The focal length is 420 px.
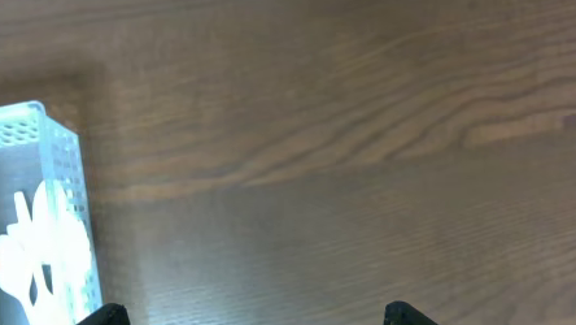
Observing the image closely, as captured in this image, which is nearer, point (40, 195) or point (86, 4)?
point (40, 195)

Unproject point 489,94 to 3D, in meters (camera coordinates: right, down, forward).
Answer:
(0.199, -0.067, 0.441)

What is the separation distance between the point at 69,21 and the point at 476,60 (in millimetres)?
418

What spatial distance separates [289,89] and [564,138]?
27.5 centimetres

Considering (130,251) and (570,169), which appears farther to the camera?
(570,169)

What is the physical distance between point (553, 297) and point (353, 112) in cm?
26.2

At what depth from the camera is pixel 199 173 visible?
16.33 inches

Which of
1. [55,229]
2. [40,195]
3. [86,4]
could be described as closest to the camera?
[55,229]

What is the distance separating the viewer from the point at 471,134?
43.5 centimetres

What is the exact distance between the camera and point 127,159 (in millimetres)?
412

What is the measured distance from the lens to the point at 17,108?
1.053 feet

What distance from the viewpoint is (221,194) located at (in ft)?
1.36

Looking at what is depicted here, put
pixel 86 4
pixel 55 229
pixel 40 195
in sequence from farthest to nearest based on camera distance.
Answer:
1. pixel 86 4
2. pixel 40 195
3. pixel 55 229

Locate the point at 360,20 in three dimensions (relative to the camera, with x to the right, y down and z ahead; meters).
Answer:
(0.072, -0.144, 0.441)

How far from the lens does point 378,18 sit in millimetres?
443

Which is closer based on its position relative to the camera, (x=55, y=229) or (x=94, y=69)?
(x=55, y=229)

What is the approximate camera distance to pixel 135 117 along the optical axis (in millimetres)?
417

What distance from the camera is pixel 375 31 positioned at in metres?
0.44

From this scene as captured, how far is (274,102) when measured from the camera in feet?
1.40

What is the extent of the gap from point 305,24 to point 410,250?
0.25 meters

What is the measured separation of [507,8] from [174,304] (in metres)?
0.45

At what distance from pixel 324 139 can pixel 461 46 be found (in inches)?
6.58

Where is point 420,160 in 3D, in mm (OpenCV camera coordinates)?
(130, -1, 429)
